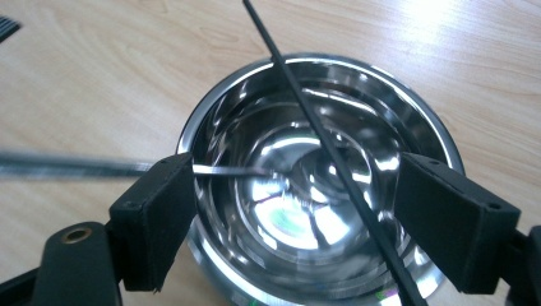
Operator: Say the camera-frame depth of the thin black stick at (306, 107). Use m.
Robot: About 0.170 metres from the camera.
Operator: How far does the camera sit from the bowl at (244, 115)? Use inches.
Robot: 6.3 inches, roughly.
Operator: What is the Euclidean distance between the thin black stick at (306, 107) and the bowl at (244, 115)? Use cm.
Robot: That's roughly 3.9 centimetres.
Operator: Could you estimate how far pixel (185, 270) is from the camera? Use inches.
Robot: That's 6.1 inches.
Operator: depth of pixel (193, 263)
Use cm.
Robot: Roughly 15.7 centimetres from the viewpoint.
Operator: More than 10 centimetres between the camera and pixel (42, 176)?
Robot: Yes.
